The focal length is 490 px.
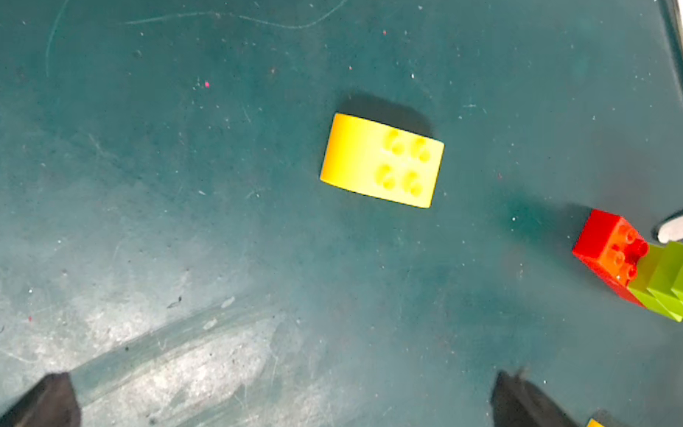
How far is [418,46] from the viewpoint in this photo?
254 millimetres

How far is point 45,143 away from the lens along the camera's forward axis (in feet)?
0.59

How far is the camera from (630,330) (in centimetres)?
39.4

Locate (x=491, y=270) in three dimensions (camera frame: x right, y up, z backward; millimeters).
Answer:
(86, -29, -314)

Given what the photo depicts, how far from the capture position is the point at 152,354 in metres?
0.22

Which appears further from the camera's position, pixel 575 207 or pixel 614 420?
pixel 614 420

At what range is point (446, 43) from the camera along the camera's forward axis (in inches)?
10.32

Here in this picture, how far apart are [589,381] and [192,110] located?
1.063ft

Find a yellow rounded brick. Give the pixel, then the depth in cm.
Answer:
(382, 159), 23.5 cm

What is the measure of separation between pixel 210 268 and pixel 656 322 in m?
0.34

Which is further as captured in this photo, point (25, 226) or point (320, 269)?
point (320, 269)

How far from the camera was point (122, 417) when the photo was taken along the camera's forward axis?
0.730 feet

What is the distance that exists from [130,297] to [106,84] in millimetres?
85

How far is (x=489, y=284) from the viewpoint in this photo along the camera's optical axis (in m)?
0.32

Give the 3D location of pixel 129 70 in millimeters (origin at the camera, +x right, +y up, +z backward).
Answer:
(-87, 54, -188)

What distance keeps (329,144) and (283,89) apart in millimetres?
35

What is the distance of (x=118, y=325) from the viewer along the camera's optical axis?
0.21m

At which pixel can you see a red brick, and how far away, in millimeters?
(609, 247), 331 millimeters
